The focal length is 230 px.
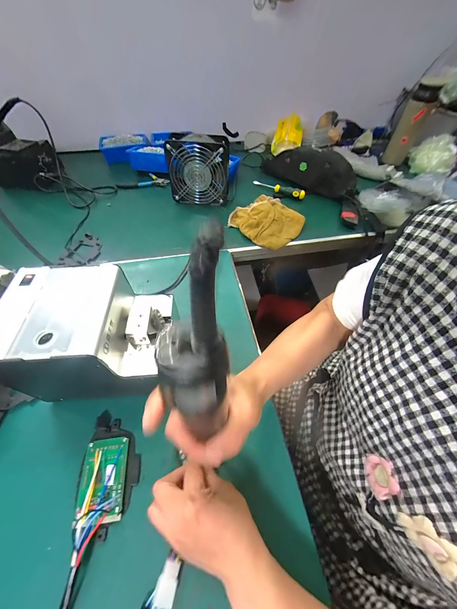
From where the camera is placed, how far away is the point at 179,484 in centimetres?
25.2

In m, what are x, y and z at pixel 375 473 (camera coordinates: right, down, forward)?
(0.155, 0.178, 0.243)

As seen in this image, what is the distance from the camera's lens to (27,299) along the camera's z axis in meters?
0.26

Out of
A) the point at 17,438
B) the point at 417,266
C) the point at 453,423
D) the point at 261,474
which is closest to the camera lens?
the point at 453,423

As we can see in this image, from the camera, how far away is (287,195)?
687mm

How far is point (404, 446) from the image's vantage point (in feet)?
0.71

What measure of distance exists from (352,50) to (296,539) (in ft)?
2.86

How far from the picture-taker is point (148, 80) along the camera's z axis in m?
1.22

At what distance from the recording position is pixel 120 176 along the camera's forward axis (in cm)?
82.8

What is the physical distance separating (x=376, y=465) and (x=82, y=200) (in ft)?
2.78

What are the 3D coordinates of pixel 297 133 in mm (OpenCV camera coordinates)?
(234, -583, 785)

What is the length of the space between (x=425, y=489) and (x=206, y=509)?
0.635 feet

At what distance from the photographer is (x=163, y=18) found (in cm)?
85.4

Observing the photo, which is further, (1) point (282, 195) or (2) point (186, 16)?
(2) point (186, 16)

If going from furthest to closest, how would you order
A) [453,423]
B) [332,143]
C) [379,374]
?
[332,143]
[379,374]
[453,423]

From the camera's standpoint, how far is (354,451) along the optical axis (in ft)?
0.95

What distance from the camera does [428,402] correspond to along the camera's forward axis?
19.8cm

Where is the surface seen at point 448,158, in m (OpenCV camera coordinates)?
(0.647, -0.429, 0.680)

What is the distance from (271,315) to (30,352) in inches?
30.01

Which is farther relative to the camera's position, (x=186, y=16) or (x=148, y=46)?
(x=148, y=46)

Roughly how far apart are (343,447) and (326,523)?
198 millimetres

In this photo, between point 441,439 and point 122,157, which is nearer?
point 441,439
